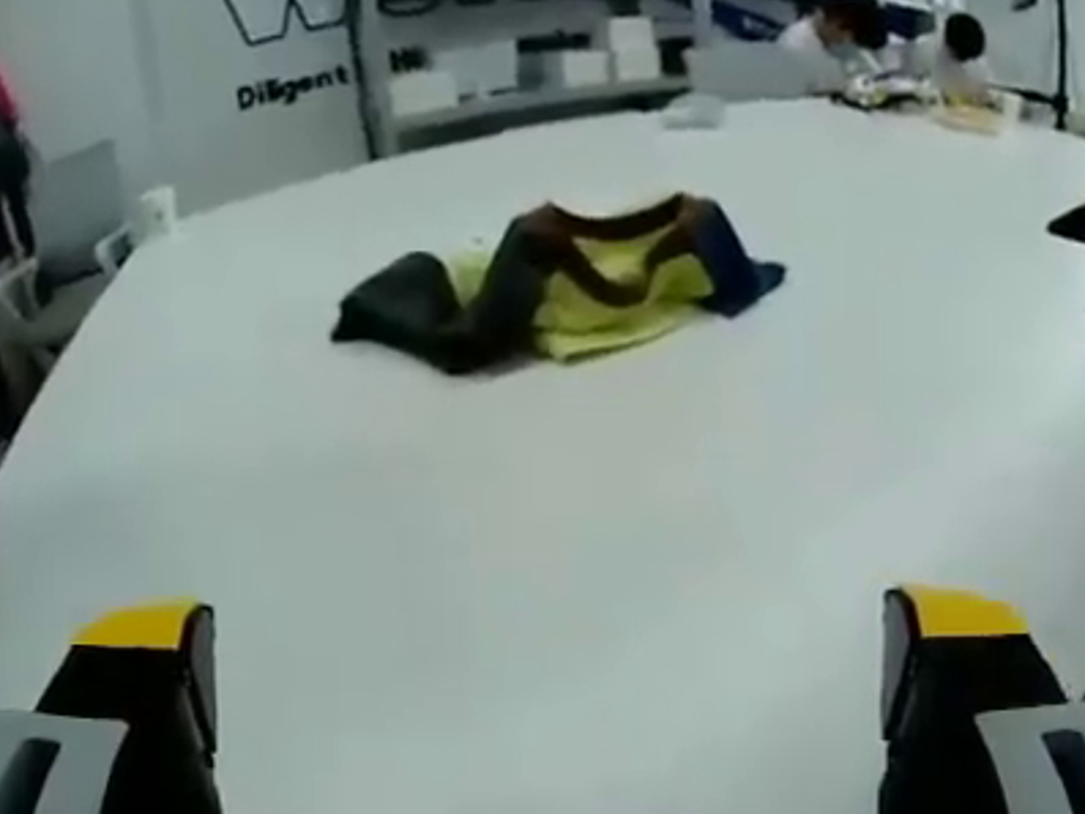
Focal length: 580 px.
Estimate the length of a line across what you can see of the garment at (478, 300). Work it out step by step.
True size ~ 30.9 cm
Edge pixels: (331, 334), (739, 241)
Size in pixels = sqrt((739 - 331)**2 + (334 - 241)**2) = 418 px
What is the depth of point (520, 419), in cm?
32.4
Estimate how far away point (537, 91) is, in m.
2.254
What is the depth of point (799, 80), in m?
1.551
